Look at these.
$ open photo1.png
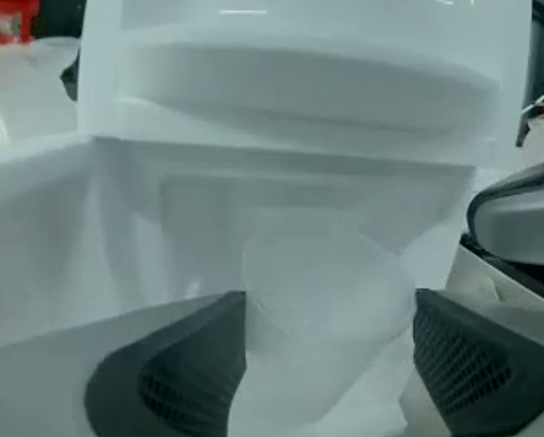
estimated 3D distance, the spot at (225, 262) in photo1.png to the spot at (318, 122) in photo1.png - 142 millimeters
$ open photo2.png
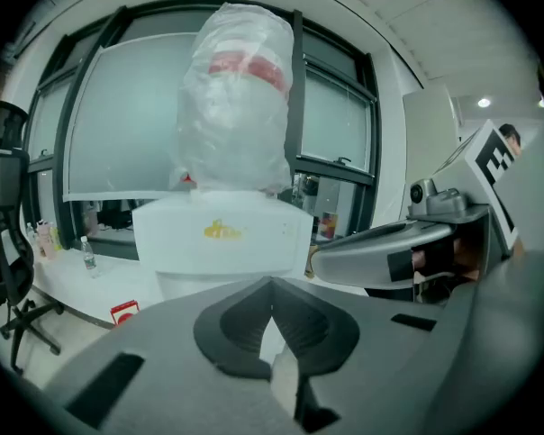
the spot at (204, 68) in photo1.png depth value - 113 millimeters
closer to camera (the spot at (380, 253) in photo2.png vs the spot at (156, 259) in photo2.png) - the spot at (380, 253) in photo2.png
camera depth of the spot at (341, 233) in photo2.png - 1417 millimeters
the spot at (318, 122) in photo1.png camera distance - 130 millimeters
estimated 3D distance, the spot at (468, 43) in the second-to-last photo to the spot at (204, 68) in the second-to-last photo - 180 millimeters
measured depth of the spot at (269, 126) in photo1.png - 132 millimeters
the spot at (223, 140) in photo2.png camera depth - 195 millimeters
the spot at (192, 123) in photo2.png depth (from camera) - 174 millimeters
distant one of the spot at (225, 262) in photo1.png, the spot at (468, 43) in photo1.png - the spot at (225, 262) in photo1.png
